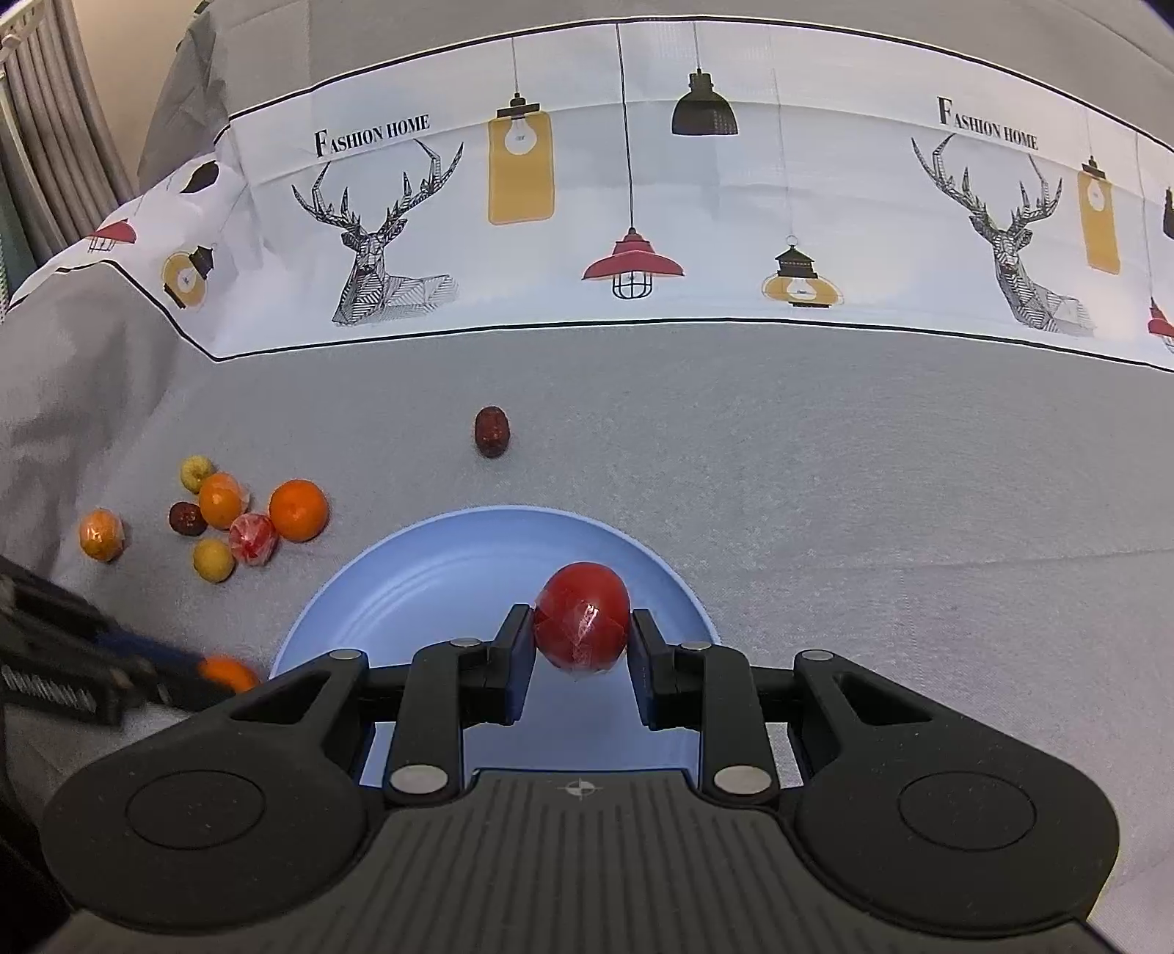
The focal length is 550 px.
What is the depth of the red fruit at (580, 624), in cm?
15.0
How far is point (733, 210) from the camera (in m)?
0.416
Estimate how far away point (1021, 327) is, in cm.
35.3
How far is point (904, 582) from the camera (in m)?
0.237
